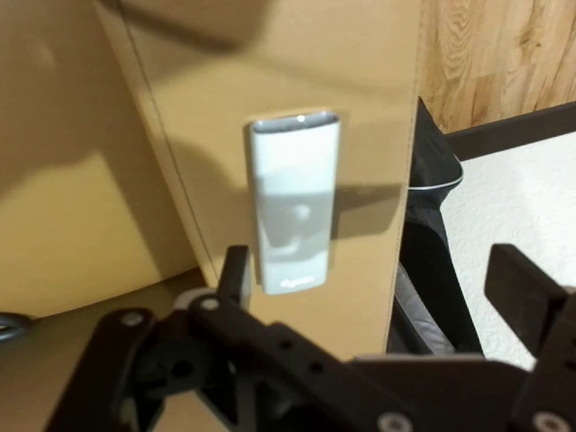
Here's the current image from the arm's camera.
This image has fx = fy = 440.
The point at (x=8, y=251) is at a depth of 0.46 m.
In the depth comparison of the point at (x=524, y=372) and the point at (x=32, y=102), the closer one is the point at (x=524, y=372).
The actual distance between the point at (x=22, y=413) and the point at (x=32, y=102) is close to 0.38 m.
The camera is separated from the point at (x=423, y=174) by 0.68 m.
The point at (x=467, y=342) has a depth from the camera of 0.55 m.
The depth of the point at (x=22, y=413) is 0.52 m.
